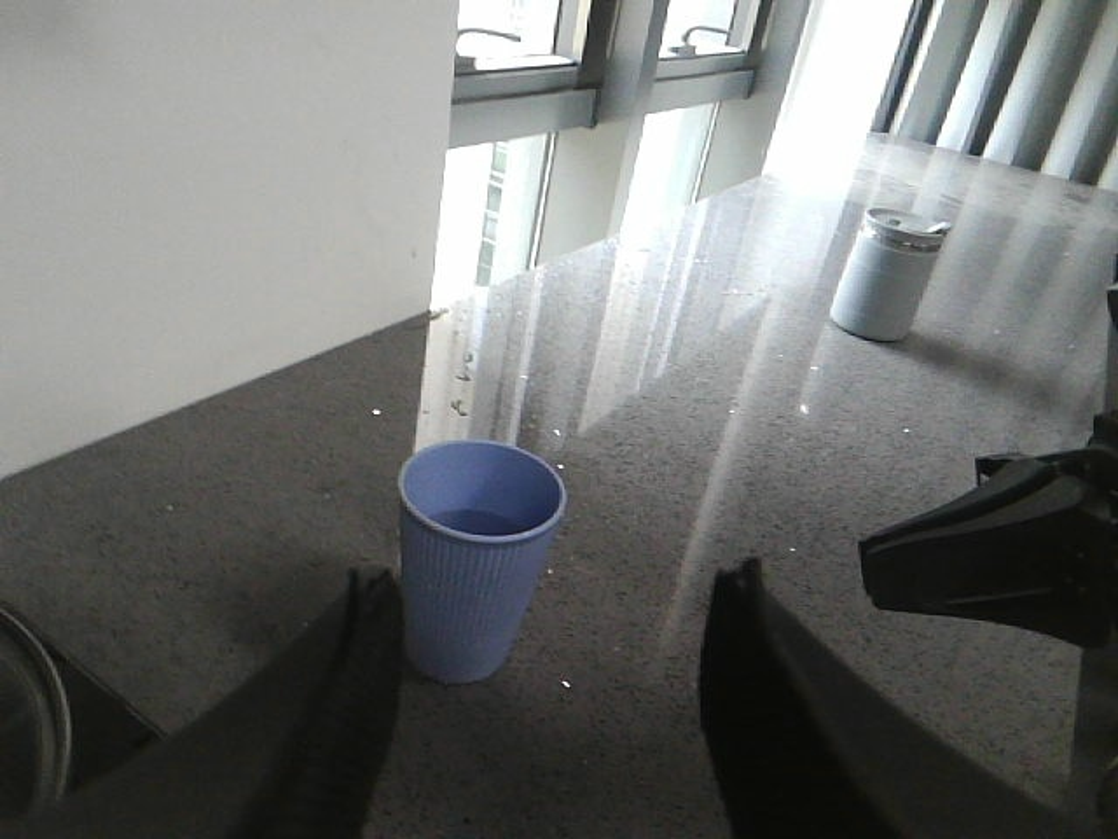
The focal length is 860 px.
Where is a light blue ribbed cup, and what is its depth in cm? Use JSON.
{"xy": [474, 561], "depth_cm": 39.2}
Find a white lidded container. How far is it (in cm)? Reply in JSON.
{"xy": [883, 270], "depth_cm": 93.2}
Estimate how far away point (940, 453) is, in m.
0.75
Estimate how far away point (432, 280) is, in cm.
81.3
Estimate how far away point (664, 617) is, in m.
0.51
